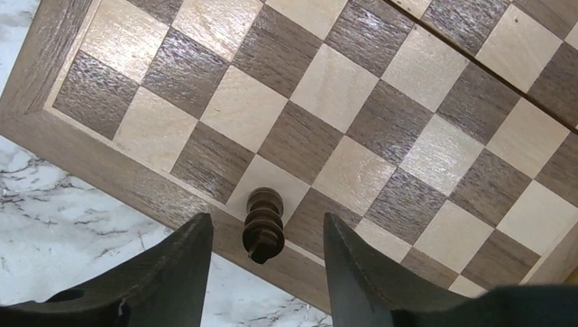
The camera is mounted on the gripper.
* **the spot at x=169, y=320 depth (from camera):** 9.0 cm
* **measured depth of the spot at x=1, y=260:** 22.1 cm
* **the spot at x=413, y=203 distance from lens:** 19.2 cm
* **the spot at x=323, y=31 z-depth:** 17.4 cm
